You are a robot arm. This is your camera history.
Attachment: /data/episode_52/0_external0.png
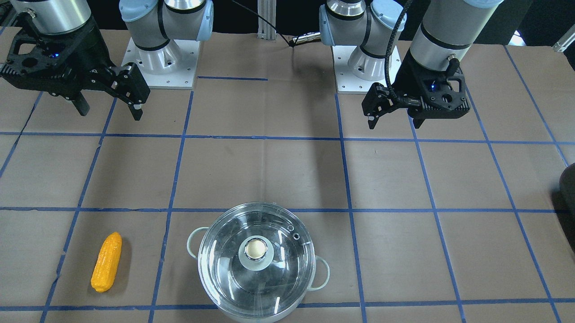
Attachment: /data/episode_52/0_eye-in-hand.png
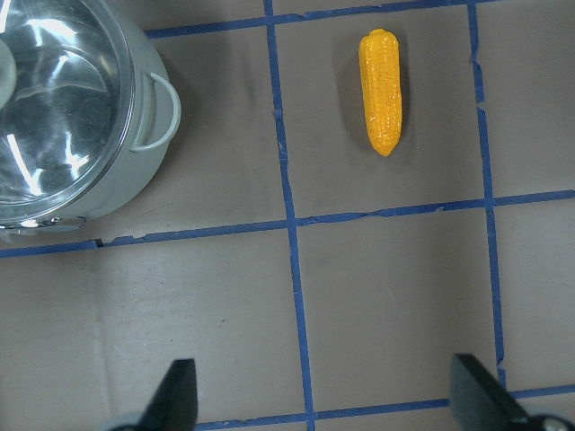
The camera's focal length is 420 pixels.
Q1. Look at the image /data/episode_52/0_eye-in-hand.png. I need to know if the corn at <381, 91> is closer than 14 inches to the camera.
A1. no

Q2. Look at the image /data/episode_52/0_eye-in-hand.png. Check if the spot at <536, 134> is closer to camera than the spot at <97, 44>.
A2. no

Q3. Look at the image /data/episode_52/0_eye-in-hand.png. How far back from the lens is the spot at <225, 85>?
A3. Depth: 19.3 inches.

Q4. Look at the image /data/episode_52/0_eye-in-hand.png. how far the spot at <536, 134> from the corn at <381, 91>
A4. roughly 7.8 inches

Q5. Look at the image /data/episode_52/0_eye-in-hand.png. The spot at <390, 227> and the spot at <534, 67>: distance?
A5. Roughly 10.0 inches in a straight line.

